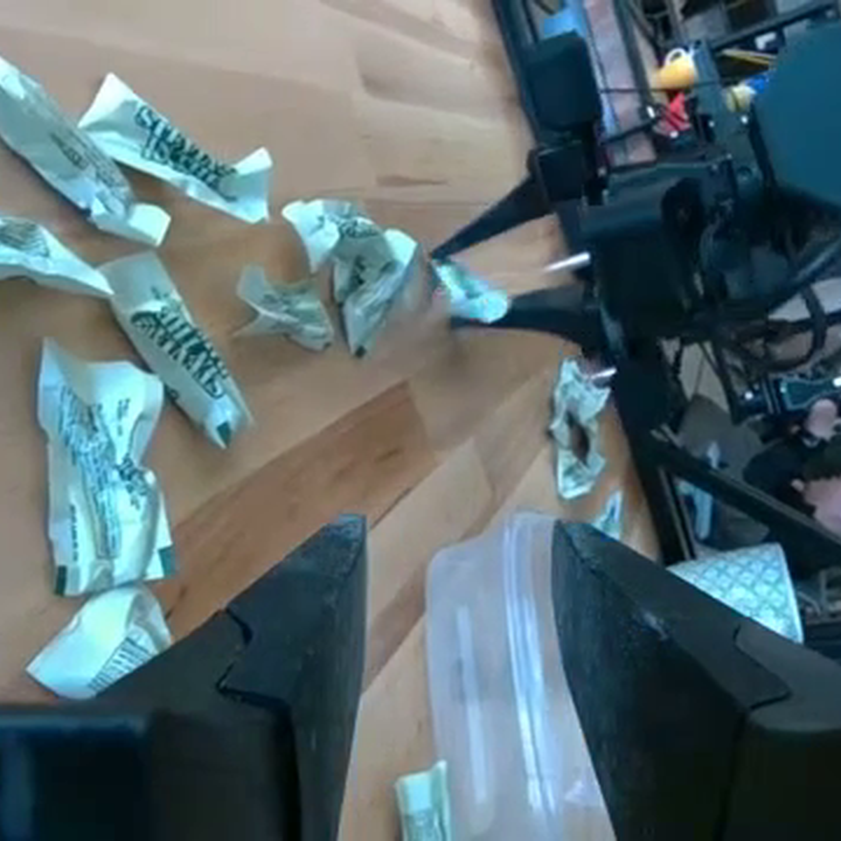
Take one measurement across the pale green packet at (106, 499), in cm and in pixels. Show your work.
Actual span ≈ 5.6 cm
Endpoints: (97, 362), (113, 588)
Span in the image = √((113 − 97)² + (588 − 362)²) = 227 px
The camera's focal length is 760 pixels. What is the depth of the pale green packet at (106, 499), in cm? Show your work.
Depth = focal length × actual span ÷ span in the image = 760 × 5.6 ÷ 227 = 18.7 cm
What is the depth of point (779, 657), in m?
0.07
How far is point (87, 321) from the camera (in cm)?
19.3
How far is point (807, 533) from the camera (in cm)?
68.6
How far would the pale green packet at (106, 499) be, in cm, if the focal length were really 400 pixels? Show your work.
Depth = focal length × actual span ÷ span in the image = 400 × 5.6 ÷ 227 = 9.9 cm
